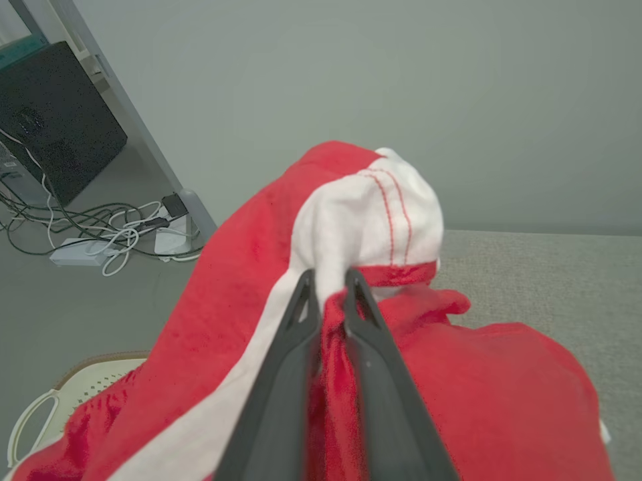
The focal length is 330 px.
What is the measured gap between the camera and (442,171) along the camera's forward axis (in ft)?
1.697

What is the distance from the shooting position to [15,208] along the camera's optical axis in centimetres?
124.1

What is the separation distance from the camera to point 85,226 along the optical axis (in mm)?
1152

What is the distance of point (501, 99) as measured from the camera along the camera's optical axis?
1.379 feet

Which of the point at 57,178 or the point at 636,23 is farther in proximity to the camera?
the point at 57,178

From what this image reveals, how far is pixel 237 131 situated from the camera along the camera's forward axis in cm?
57.1

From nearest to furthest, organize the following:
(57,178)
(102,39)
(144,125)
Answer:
1. (102,39)
2. (144,125)
3. (57,178)

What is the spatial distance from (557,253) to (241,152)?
20.00 inches

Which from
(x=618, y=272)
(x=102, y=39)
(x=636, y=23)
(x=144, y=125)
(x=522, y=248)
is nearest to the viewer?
(x=618, y=272)

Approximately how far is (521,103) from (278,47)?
33.0cm

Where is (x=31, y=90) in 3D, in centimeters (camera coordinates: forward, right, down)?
(118.3, -101.4, -52.8)

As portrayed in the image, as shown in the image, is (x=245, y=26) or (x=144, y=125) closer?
(x=245, y=26)

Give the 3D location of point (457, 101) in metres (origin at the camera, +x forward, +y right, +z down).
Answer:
(0.440, 0.185, -0.188)

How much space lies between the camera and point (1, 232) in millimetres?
1292

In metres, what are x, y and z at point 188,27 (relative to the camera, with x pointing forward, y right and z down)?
(0.465, -0.180, -0.293)

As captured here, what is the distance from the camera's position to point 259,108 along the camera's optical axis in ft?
1.731

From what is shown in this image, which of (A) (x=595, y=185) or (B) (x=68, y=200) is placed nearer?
(A) (x=595, y=185)

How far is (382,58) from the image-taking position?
16.86 inches

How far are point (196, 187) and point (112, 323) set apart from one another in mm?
425

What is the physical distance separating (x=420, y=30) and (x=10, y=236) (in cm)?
155.9

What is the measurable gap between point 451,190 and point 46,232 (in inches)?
53.95

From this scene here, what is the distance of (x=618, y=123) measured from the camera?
0.397 metres

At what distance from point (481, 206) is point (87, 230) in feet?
3.910
